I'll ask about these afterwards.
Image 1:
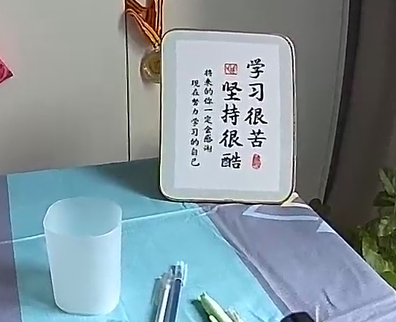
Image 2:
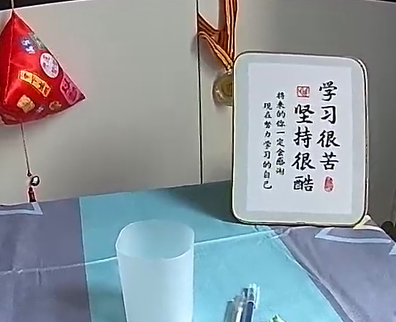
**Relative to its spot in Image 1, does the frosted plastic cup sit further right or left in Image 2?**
Right.

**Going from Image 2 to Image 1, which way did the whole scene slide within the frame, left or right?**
Left.

